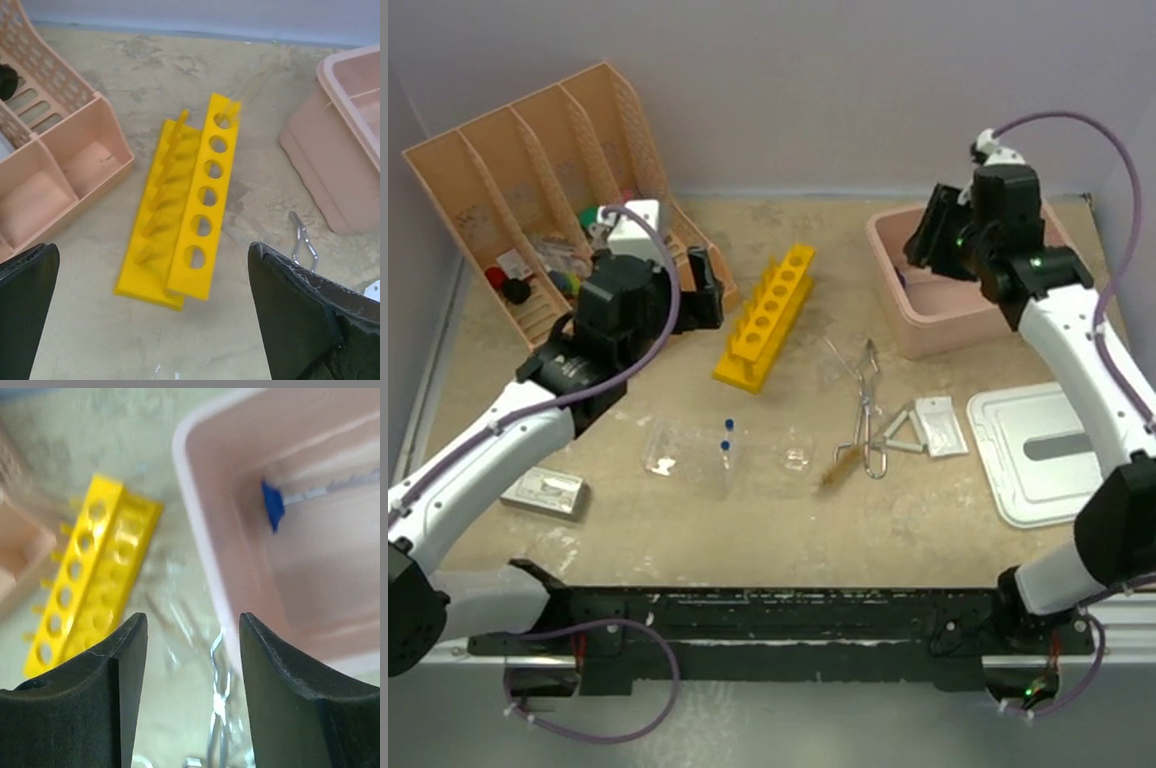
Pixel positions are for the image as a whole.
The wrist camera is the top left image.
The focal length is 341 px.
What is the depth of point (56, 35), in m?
0.479
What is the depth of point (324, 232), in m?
0.467
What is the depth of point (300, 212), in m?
0.469
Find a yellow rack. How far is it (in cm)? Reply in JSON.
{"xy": [185, 213], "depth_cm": 32.4}
